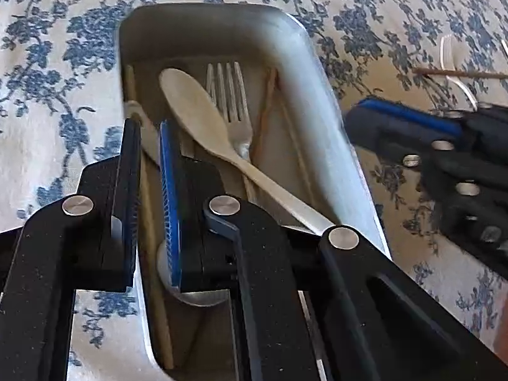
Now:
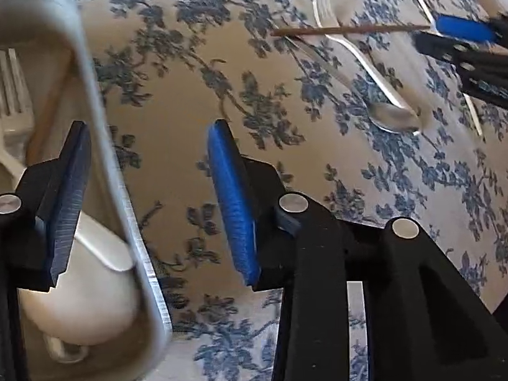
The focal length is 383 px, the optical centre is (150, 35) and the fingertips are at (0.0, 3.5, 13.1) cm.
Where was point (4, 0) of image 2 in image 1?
[234, 18]
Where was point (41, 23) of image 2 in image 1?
[256, 43]
